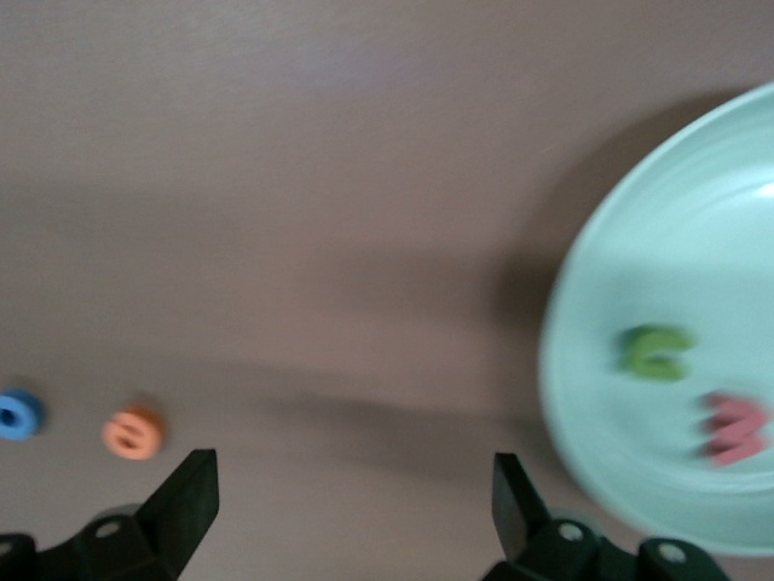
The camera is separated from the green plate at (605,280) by 19 cm.
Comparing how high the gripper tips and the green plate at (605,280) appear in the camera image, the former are lower.
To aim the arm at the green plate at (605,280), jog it 10 cm right and 6 cm up.
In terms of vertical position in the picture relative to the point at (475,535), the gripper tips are further up.
